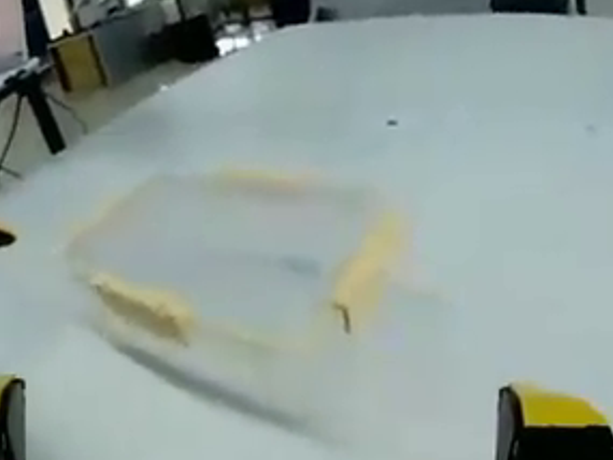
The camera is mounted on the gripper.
Query: Need depth of the point at x=87, y=213 from the camera.
Result: Around 43.9 cm.
Query: The point at x=323, y=261 closer than 20 cm to the lens? Yes or no?
Result: No.
Query: Has the point at x=431, y=177 got more than 80 cm of space between it and the camera? Yes or no?
Result: No.
Query: does the point at x=474, y=82 sit further than 100 cm away from the lens
Yes or no?
Result: No.
